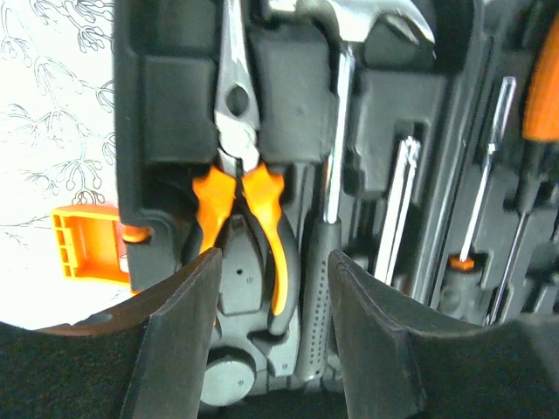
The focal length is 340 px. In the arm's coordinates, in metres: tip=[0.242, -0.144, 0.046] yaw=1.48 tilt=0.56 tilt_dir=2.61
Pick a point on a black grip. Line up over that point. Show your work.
Black grip: pixel (327, 235)
Going straight down, the gripper lands at: (267, 244)
Gap right in the image ≈ 0.030 m
Gap up in the image ≈ 0.001 m
Image right, in the arm's axes = (cos(yaw), sin(yaw)) = (cos(1.48), sin(1.48)) = (0.091, 0.996)
Image up, in the arm's axes = (-sin(yaw), cos(yaw)) = (-0.996, 0.091)
Move = gap right * image right + gap up * image up = 0.030 * (0.091, 0.996) + 0.001 * (-0.996, 0.091) = (0.002, 0.030) m
New position = tip + move = (0.242, -0.144) + (0.002, 0.030) = (0.244, -0.114) m
Length of the move = sqrt(0.002^2 + 0.030^2) = 0.030 m
Already lined up (within 0.02 m)? 0.030 >= 0.02, so no
